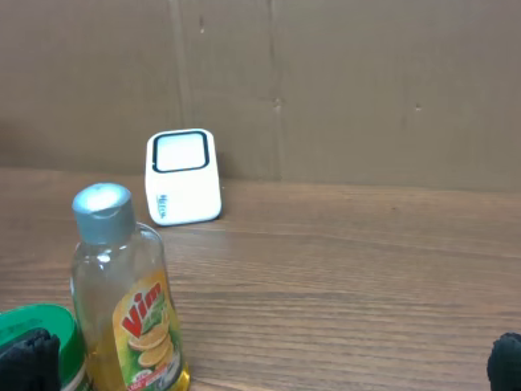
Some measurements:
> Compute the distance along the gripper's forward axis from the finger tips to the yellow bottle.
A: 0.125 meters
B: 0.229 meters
A: 0.125 meters
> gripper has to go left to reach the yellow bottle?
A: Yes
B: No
A: Yes
